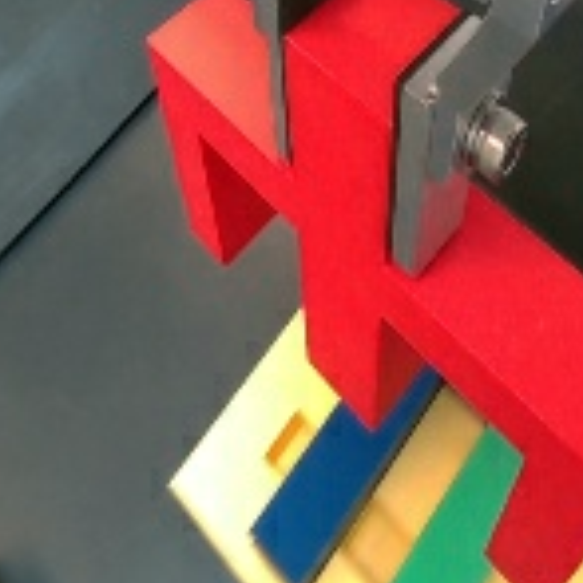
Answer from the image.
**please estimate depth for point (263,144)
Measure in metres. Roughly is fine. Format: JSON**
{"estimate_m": 0.17}

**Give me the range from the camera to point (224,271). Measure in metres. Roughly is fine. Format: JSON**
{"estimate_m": 0.50}

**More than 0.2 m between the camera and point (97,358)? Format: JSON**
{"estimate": true}

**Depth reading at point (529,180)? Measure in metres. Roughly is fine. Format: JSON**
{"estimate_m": 0.47}

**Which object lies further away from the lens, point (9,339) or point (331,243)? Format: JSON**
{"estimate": "point (9,339)"}

